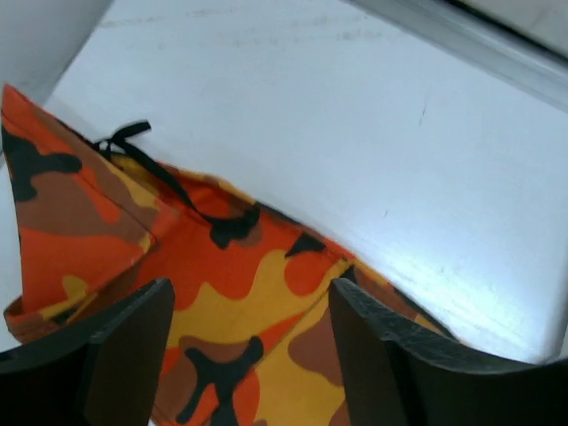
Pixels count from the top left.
> On which side of the black strap at column 242, row 224 does the gripper appear in the picture, right or left?
right
> i want the cloth at column 251, row 395 where the black strap at column 242, row 224 is. how far left/right, up/down and forward/back in camera terms? Roughly is fine.
0.01m to the left, then 0.13m up, then 0.02m forward
